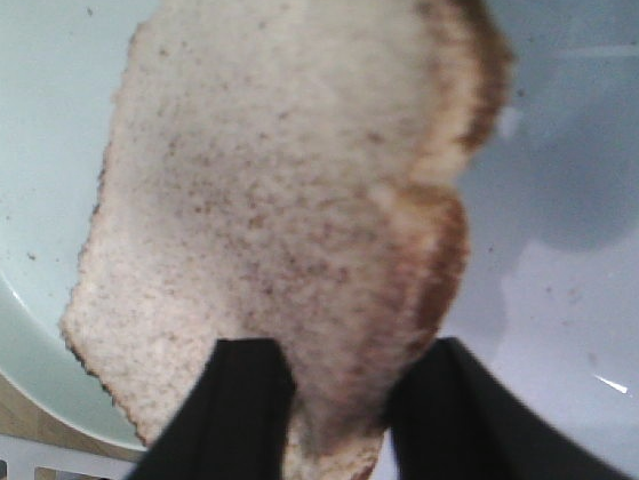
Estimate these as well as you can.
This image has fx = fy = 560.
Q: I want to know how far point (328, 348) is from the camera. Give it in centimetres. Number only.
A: 10.3
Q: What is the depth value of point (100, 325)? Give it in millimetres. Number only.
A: 159
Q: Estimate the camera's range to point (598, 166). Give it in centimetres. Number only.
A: 12.0
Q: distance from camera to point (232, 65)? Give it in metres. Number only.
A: 0.114
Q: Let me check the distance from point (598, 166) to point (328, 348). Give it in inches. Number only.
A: 2.7
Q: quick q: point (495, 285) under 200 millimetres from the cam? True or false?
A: true
